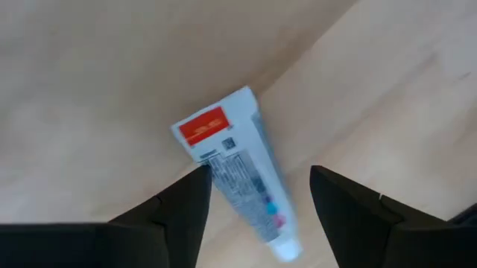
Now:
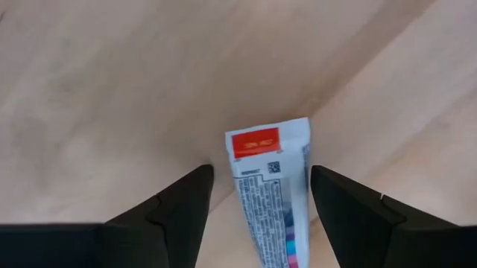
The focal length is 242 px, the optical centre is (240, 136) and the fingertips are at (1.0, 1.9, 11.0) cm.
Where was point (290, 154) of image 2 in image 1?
[241, 127]
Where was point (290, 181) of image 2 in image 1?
[249, 151]
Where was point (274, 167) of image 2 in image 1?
[229, 143]
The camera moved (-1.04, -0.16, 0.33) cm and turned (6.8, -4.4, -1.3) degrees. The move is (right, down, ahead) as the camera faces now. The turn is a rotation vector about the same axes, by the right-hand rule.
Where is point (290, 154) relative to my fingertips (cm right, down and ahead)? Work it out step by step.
Match in image 1: (241, 127)
Lens distortion: small
With the camera's turn undone = (241, 127) rotated by (-6.8, 4.4, 1.3) degrees = (260, 156)
Disparity in x = 260 - 290 = -30 px
Pixels from centre = 260 - 240 = 20 px
Depth = (focal length * move right - pixels from centre * move ahead) / disparity = (242 * (-1.04) - 20 * 0.33) / (-30) = (-251.68 - 6.6) / (-30) = -258.28 / (-30) = 8.6 cm
Right of the camera = (x - centre x) * depth / focal length = (290 - 240) * 8.6 / 242 = 1.8 cm
Down from the camera = (y - centre y) * depth / focal length = (154 - 136) * 8.6 / 242 = 0.6 cm
Offset = (right, down, depth) - fingertips = (1.8, 0.6, 8.6) - (1.0, 1.9, 11.0) = (0.8, -1.3, -2.4) cm
Would closing now pinch that exact spot? no
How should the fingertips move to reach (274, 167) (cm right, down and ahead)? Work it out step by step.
Match in image 1: (229, 143)
Lens distortion: small
With the camera's turn undone = (229, 143) rotated by (-6.8, 4.4, 1.3) degrees = (247, 172)
Disparity in x = 247 - 274 = -27 px
Pixels from centre = 247 - 240 = 7 px
Depth = (focal length * move right - pixels from centre * move ahead) / disparity = (242 * (-1.04) - 7 * 0.33) / (-27) = (-251.68 - 2.31) / (-27) = -253.99 / (-27) = 9.4 cm
Right of the camera = (x - centre x) * depth / focal length = (274 - 240) * 9.4 / 242 = 1.3 cm
Down from the camera = (y - centre y) * depth / focal length = (167 - 136) * 9.4 / 242 = 1.2 cm
Offset = (right, down, depth) - fingertips = (1.3, 1.2, 9.4) - (1.0, 1.9, 11.0) = (0.3, -0.7, -1.6) cm
Would closing now pinch that exact spot? maybe
